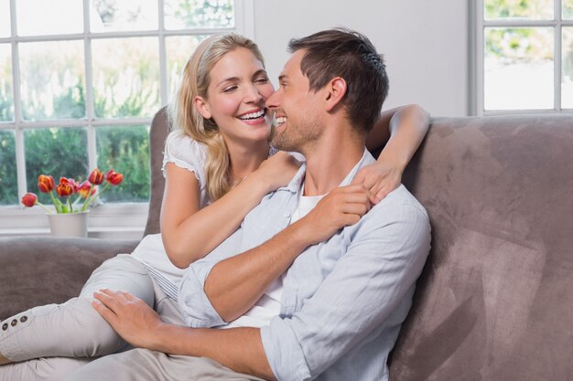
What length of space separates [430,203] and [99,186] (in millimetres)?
2422

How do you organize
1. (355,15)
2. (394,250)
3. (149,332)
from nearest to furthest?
(394,250)
(149,332)
(355,15)

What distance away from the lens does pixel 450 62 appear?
327 centimetres

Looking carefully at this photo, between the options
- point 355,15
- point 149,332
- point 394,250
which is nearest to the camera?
point 394,250

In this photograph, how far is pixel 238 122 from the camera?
202 cm

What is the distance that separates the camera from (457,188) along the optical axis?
1563 mm

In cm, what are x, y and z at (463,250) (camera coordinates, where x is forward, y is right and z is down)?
(151, 38, 13)

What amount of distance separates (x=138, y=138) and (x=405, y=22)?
147cm

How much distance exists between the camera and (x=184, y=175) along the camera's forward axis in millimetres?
2025

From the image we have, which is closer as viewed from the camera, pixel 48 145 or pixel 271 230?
pixel 271 230

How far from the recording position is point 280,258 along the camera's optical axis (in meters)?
1.53

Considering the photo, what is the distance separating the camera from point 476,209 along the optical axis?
1515 mm

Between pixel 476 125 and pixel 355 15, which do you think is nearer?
pixel 476 125

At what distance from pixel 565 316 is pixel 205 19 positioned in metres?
2.67

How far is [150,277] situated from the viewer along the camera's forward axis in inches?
83.1

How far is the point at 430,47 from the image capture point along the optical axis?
3.25 metres

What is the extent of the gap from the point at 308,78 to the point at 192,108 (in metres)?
0.63

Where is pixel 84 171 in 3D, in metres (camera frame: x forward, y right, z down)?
(3.74, -1.07, -0.10)

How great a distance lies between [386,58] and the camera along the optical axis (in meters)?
3.25

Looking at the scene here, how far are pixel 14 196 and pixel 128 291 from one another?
209cm

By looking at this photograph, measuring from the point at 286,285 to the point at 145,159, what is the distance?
230cm

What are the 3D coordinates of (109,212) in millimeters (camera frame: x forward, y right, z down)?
(3623, -910, 113)
